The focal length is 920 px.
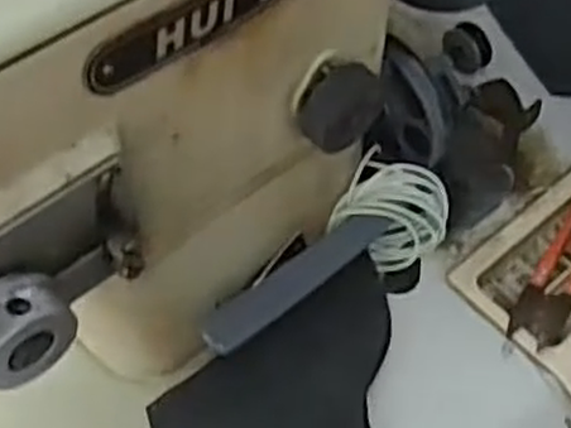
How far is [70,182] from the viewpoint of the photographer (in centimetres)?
28.4

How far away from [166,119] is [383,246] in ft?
0.626

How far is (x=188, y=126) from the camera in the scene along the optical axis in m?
0.316

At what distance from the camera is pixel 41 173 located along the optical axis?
27.8 cm

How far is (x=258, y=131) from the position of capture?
0.347 meters

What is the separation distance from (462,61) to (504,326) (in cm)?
13.7

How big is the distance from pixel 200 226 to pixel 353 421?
11.2 centimetres

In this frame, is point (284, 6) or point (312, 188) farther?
point (312, 188)

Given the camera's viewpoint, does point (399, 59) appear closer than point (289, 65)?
No

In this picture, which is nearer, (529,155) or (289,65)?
(289,65)

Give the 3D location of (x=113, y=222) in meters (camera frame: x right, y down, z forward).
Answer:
(-0.058, 0.003, 0.311)

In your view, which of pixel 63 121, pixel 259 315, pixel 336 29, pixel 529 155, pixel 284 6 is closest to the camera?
pixel 63 121

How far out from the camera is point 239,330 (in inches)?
15.58

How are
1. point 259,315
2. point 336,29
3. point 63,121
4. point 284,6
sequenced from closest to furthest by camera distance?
point 63,121
point 284,6
point 336,29
point 259,315

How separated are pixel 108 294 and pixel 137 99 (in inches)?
4.83

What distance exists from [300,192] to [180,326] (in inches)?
3.16

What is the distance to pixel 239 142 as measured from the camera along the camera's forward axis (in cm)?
34.5

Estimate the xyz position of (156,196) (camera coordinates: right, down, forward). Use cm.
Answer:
(-4.6, -0.6, 33.2)

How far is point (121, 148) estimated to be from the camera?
11.64 inches

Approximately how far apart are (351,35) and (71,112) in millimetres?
124

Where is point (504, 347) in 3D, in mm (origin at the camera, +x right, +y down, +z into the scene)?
(105, 64, 440)

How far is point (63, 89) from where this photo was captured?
0.262 m

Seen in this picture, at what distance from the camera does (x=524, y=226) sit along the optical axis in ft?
1.567
